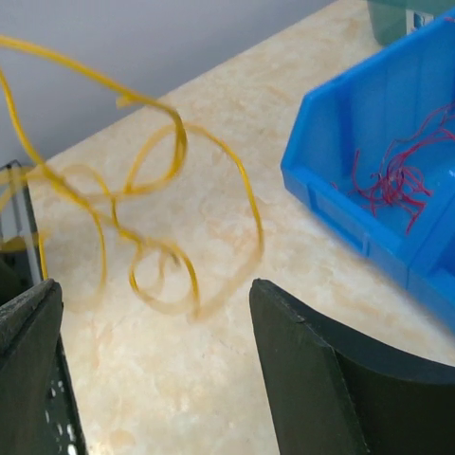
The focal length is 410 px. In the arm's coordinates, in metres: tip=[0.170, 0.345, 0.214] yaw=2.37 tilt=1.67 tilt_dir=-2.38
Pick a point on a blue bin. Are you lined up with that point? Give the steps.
Blue bin: at (368, 108)
Going straight down, the gripper lands: below the picture
Gap right in the picture ≈ 0.159 m
Gap up in the picture ≈ 0.251 m
Picture right, in the arm's axes = (cos(yaw), sin(yaw)) = (cos(2.37), sin(2.37)) = (-0.717, 0.697)
Picture up, in the arm's axes = (-sin(yaw), cos(yaw)) = (-0.697, -0.717)
Move = gap right * picture right + gap up * picture up = 0.159 * (-0.717, 0.697) + 0.251 * (-0.697, -0.717) = (-0.289, -0.069) m
Target = tip + move = (0.170, 0.345) + (-0.289, -0.069) = (-0.119, 0.276) m
Length of the move = sqrt((-0.289)^2 + (-0.069)^2) = 0.297 m
Lined up (within 0.02 m)? 0.297 >= 0.02, so no
